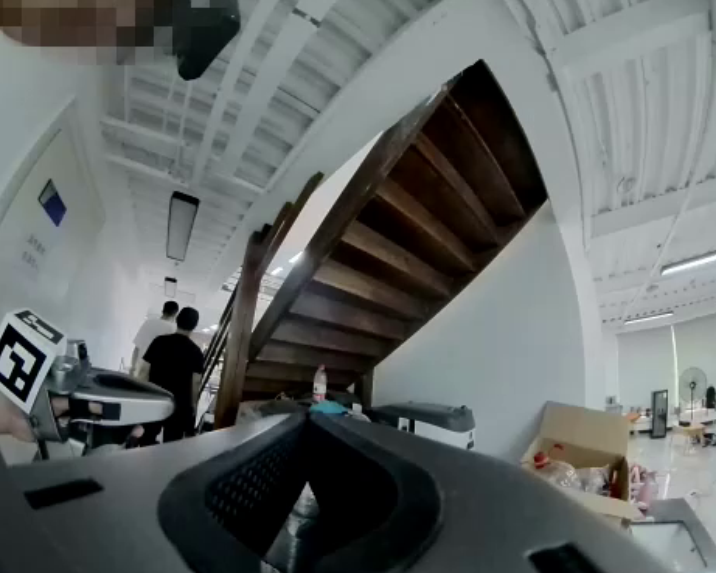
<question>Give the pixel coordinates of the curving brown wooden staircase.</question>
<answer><387, 250></answer>
